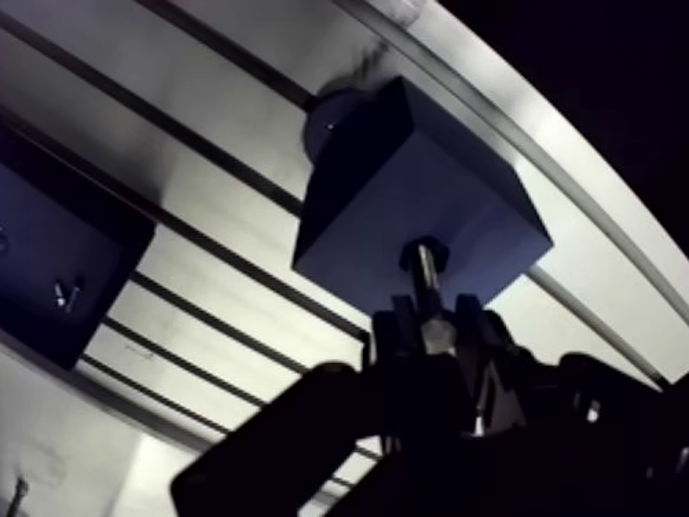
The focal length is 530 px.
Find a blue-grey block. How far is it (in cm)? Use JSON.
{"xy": [410, 182], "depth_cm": 18.3}
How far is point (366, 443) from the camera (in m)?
0.39
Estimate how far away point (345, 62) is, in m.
0.23
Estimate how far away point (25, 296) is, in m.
0.31
